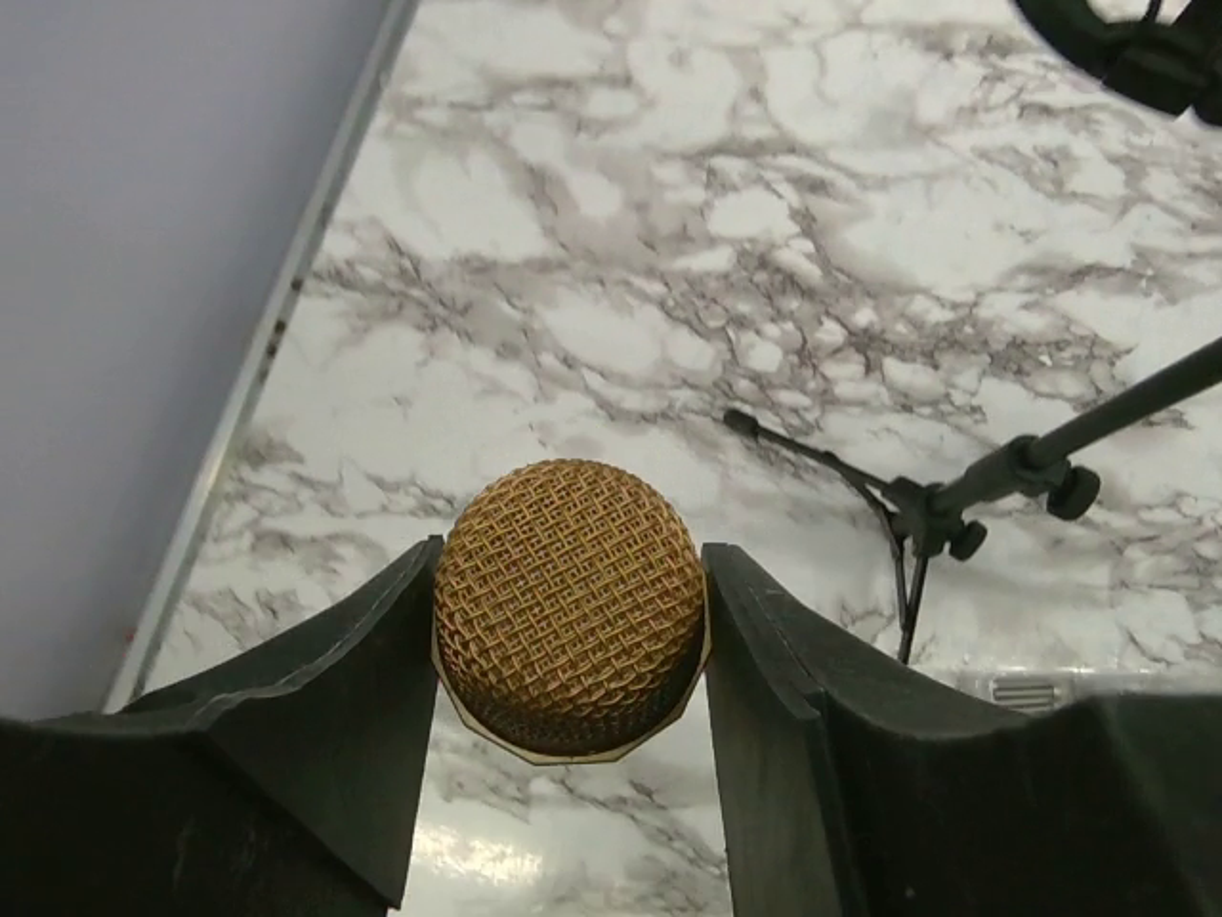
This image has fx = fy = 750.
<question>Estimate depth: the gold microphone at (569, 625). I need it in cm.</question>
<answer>About 11.6cm from the camera.</answer>
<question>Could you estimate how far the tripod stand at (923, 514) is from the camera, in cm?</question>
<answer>The depth is 35.7cm.</answer>
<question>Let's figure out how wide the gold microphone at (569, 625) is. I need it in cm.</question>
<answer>About 4.3cm across.</answer>
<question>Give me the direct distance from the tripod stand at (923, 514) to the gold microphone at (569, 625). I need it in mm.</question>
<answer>They're about 286mm apart.</answer>
